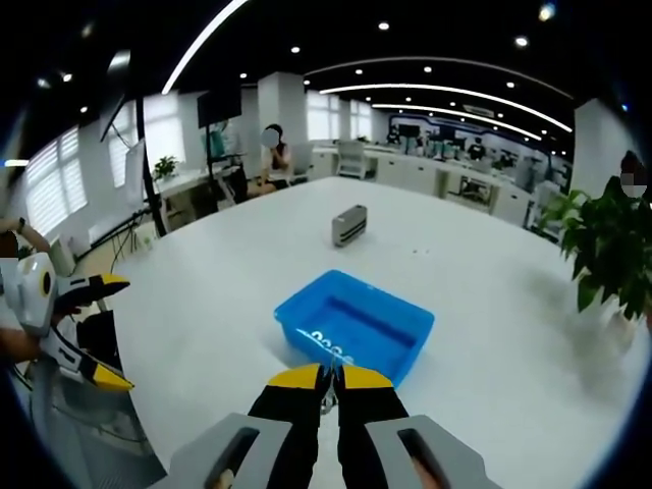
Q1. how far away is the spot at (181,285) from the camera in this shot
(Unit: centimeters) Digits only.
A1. 36.6

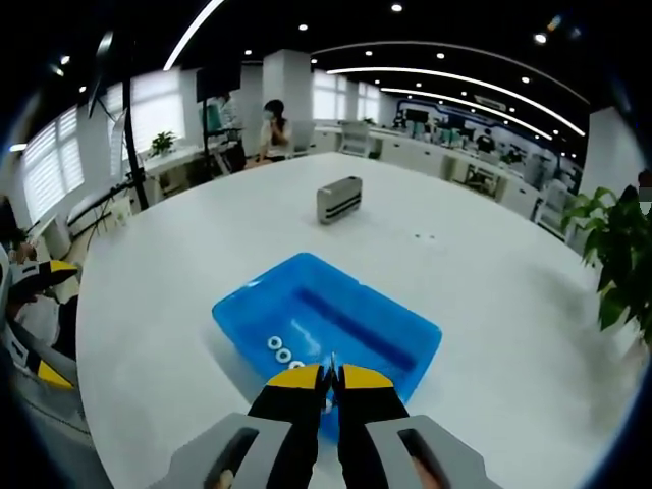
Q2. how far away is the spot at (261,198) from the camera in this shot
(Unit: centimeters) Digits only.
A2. 49.9

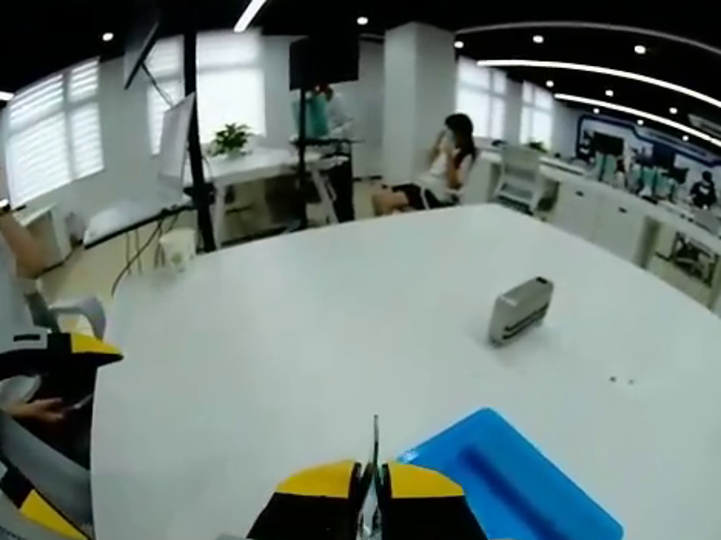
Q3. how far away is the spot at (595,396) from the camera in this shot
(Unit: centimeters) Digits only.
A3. 29.5

